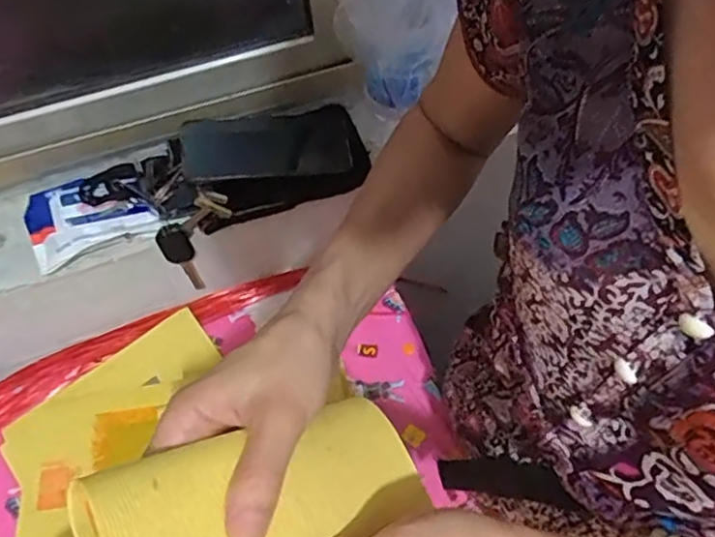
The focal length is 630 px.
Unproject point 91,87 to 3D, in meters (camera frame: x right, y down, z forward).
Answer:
(-0.255, -0.174, 0.618)

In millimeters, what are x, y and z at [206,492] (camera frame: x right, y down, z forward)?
(-65, 97, 279)

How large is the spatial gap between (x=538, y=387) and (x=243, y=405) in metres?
0.168

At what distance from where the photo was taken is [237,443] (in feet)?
0.990

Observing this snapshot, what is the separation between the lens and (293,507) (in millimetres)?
301

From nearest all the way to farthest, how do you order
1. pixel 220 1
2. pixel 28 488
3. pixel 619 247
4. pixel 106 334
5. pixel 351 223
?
1. pixel 619 247
2. pixel 351 223
3. pixel 28 488
4. pixel 106 334
5. pixel 220 1

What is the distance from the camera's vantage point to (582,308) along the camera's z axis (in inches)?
11.18

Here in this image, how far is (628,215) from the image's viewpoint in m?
0.252

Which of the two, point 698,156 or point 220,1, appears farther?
point 220,1

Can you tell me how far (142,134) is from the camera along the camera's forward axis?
2.143 ft

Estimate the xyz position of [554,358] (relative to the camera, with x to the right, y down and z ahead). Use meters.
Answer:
(0.105, 0.048, 0.334)

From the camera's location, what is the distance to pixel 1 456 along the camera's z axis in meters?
0.681

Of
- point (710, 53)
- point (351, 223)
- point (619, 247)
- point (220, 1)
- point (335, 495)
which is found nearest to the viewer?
point (710, 53)

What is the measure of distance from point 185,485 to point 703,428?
0.213m

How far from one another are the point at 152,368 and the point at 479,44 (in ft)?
1.704

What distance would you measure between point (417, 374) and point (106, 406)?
338mm

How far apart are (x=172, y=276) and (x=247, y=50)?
0.248 m

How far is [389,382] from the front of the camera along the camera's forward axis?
68.3 centimetres

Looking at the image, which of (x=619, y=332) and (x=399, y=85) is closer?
(x=619, y=332)

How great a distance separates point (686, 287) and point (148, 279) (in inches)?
22.27

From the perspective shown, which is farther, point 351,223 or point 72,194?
point 72,194

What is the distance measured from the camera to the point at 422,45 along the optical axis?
22.00 inches

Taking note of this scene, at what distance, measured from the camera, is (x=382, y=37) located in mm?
529
